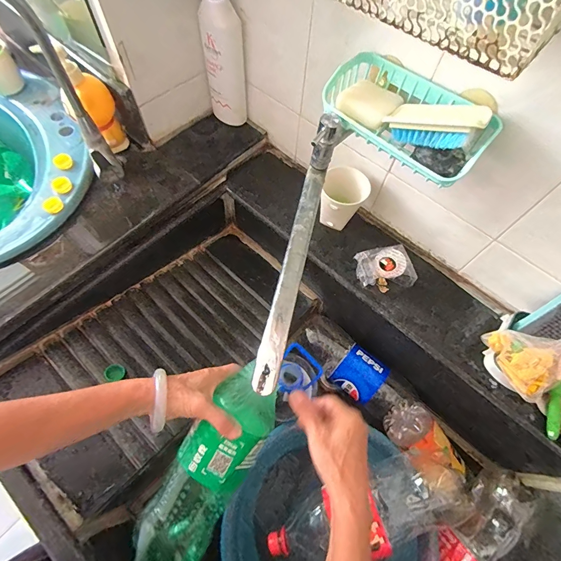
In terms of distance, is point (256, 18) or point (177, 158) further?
point (177, 158)

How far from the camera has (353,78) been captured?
457mm

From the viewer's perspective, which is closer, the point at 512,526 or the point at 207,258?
the point at 512,526

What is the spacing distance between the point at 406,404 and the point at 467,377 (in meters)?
0.136

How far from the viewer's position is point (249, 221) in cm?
81.5

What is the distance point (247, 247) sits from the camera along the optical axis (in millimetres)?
803

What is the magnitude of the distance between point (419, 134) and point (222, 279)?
19.33 inches

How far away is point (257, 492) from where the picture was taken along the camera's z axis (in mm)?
594

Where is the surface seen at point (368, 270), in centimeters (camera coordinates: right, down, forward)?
(15.8, -1.7, 59.5)

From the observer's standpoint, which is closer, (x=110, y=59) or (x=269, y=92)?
(x=110, y=59)

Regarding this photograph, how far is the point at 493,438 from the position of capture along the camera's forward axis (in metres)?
0.597

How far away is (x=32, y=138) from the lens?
2.234ft

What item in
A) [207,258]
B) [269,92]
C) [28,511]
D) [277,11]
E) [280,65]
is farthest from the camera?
[207,258]

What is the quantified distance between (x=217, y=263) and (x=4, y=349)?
1.348 feet

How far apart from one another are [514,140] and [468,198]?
111 mm

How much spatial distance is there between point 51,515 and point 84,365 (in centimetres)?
22.2

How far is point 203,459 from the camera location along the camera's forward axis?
0.370 m

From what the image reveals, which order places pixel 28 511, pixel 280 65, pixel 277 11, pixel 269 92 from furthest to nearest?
pixel 269 92 > pixel 280 65 > pixel 277 11 > pixel 28 511

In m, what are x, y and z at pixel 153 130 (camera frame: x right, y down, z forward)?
(-0.259, -0.305, 0.675)

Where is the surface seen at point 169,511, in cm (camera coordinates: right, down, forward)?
(-12.7, 26.3, 37.8)

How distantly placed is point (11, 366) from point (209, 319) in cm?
33.3

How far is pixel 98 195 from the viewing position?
62.4 centimetres

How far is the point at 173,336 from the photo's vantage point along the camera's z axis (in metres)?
0.648
